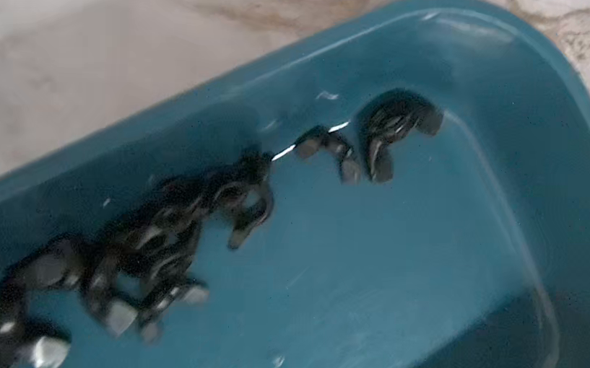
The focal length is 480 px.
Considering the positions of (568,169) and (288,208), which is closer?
(568,169)

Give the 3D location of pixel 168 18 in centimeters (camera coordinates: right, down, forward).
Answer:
(-4.6, -5.9, 19.3)

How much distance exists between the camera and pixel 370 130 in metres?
0.186

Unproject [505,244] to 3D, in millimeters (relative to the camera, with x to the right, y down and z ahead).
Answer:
(87, 24, 189)

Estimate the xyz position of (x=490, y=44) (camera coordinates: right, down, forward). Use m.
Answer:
(0.059, -0.039, 0.138)

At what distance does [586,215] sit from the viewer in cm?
14.4

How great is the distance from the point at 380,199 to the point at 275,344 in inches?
2.53

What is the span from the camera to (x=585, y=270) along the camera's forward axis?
15.6cm

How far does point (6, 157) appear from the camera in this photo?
18.9 cm

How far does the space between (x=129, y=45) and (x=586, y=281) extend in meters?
0.184

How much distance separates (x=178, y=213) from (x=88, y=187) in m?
0.036

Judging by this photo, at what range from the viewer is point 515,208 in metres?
0.182

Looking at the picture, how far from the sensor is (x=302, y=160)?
189 millimetres

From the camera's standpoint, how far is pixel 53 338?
0.597 feet

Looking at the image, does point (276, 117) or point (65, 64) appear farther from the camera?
point (65, 64)

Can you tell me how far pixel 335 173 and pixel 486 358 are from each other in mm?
92

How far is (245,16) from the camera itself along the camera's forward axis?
19.4 centimetres

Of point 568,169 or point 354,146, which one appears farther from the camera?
point 354,146

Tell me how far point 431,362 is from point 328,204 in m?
0.071

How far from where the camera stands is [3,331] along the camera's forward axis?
177 millimetres

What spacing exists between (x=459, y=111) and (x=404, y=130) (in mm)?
25
